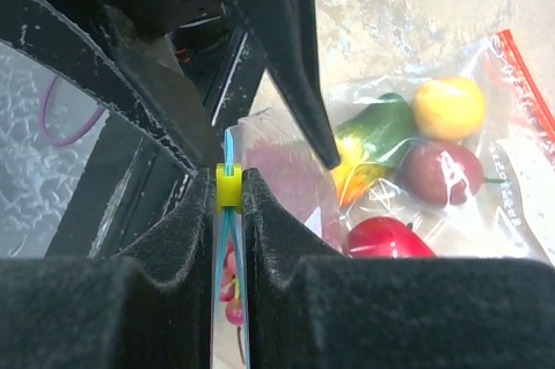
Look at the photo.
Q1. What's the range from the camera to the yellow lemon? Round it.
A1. about 41 centimetres

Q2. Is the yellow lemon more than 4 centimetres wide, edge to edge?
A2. yes

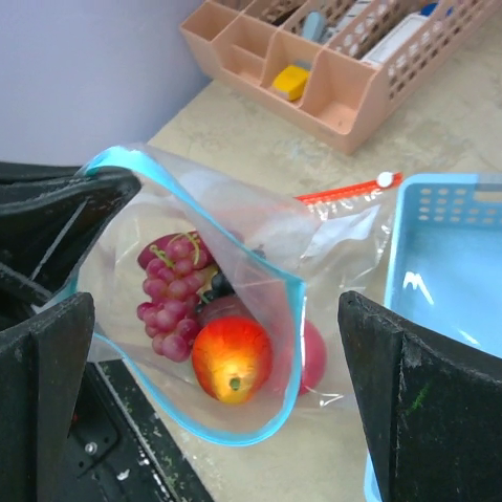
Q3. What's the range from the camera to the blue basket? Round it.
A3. about 42 centimetres

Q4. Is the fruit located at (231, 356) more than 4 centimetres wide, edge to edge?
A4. yes

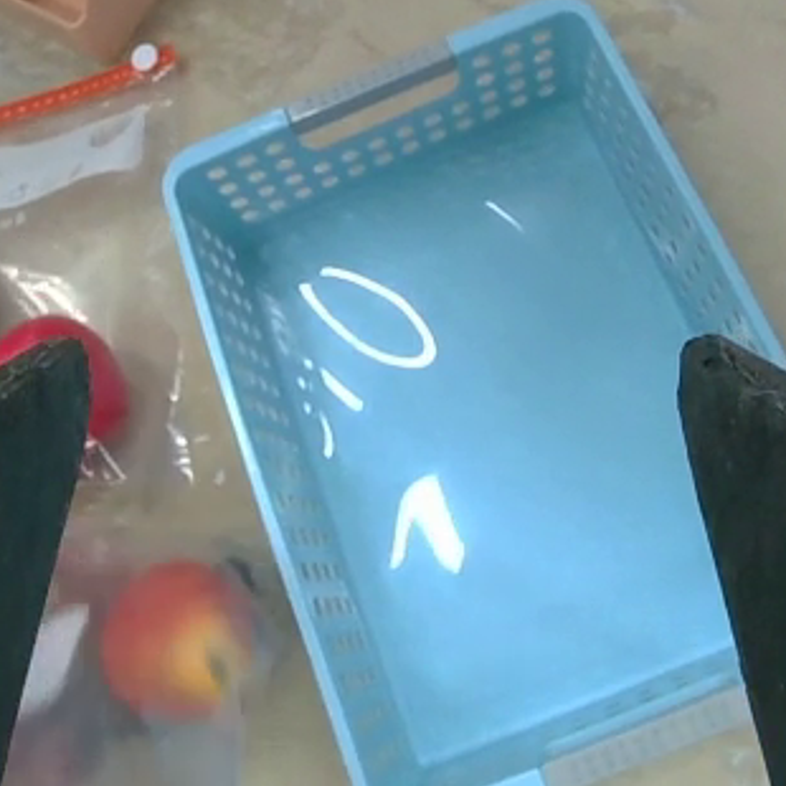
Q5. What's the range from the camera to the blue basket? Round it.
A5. about 50 centimetres

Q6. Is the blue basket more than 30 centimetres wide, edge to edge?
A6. no

